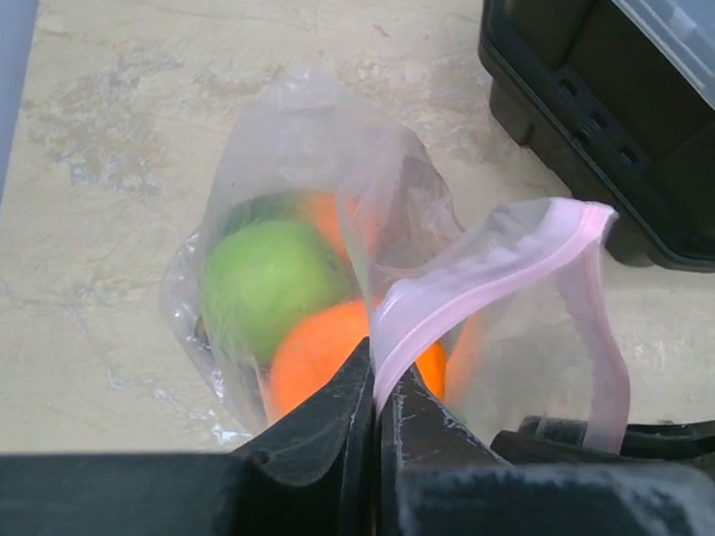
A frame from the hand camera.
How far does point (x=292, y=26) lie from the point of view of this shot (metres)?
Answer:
approximately 0.442 m
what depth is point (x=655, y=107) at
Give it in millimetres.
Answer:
approximately 234 mm
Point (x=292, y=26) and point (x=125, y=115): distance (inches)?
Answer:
approximately 5.8 in
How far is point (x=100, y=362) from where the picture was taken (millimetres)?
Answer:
approximately 415 mm
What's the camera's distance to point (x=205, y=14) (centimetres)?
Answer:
approximately 45.2 cm
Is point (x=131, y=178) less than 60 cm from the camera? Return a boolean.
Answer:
true
